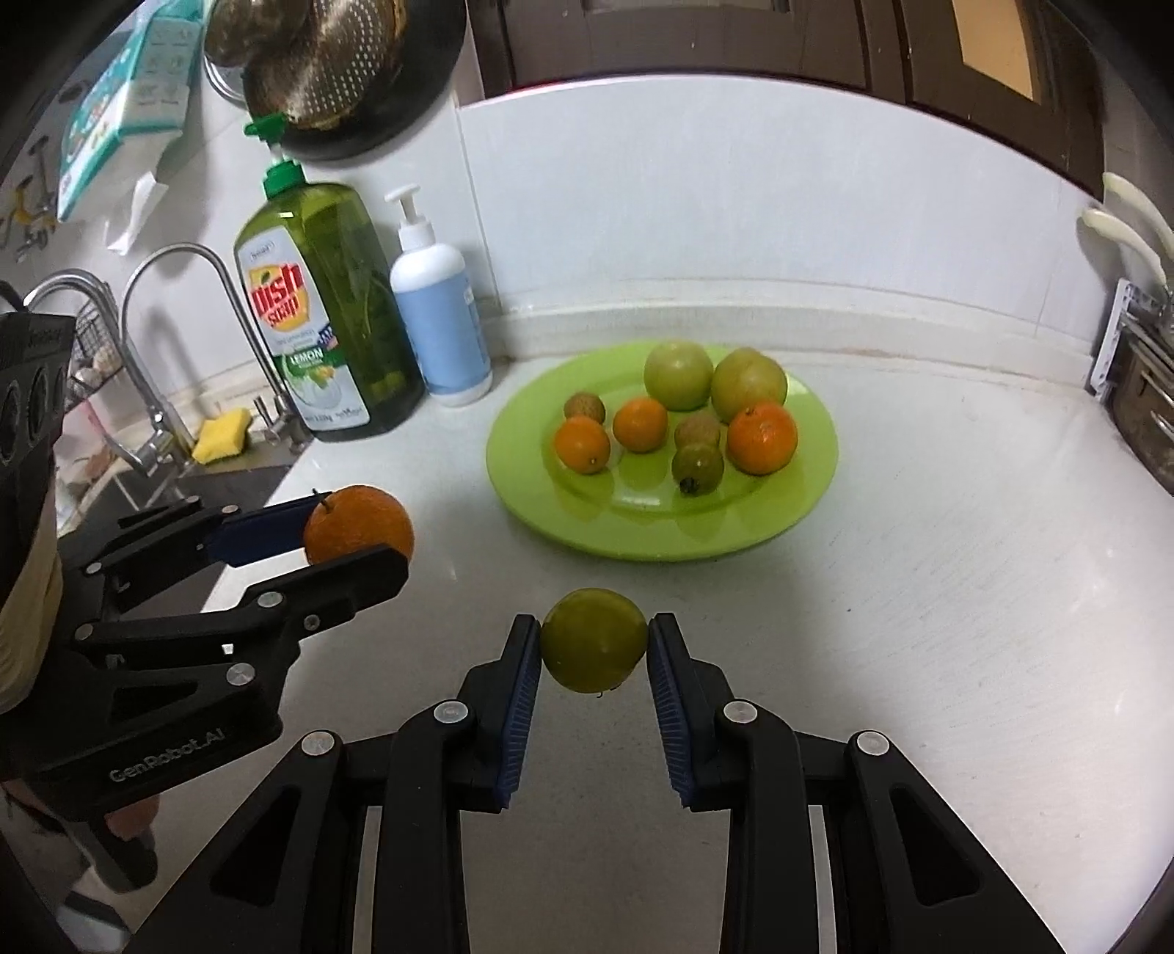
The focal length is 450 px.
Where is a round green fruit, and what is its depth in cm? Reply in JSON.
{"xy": [594, 638], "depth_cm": 11.1}
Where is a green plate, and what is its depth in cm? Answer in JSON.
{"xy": [793, 514], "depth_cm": 21.3}
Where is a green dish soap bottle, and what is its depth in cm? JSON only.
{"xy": [322, 323], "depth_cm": 27.3}
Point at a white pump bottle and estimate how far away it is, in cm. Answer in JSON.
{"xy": [439, 323], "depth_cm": 30.8}
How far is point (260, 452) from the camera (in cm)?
41.6
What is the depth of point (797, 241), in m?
0.313
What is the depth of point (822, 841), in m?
0.118
